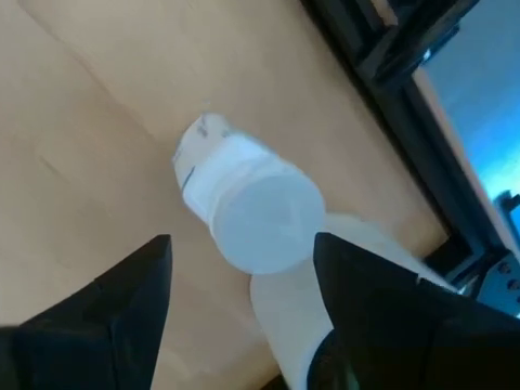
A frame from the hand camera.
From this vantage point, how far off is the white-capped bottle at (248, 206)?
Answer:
9.6 cm.
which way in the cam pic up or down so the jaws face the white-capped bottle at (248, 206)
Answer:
Up.
